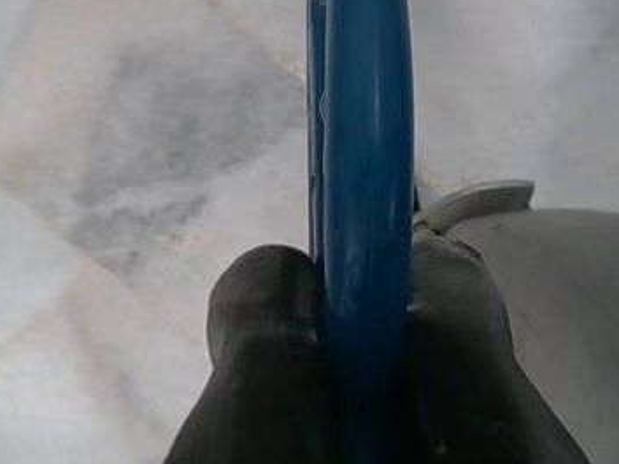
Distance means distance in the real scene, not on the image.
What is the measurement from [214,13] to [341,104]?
0.558m

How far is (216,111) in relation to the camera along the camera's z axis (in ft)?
1.978

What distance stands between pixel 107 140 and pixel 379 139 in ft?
1.892

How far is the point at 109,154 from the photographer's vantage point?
61.3 centimetres

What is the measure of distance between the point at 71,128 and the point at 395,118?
592 millimetres

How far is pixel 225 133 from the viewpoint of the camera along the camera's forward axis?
60.4cm

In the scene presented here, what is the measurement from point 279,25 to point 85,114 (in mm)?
186

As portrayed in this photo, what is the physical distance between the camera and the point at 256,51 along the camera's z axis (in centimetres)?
59.6

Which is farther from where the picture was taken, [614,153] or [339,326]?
[614,153]

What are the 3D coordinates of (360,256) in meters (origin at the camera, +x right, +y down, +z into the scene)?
(0.005, 0.003, 0.070)

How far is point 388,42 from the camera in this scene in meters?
0.071

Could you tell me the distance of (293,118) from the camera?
1.966 feet

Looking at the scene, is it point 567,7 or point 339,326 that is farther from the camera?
point 567,7

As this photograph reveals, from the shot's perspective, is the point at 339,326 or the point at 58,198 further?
the point at 58,198

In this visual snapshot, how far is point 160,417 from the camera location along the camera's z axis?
0.644m

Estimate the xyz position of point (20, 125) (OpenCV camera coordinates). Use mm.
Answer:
(-255, -94, 621)

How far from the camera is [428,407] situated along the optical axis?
0.064 meters

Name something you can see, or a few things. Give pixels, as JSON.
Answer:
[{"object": "blue hanger", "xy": [367, 102]}]
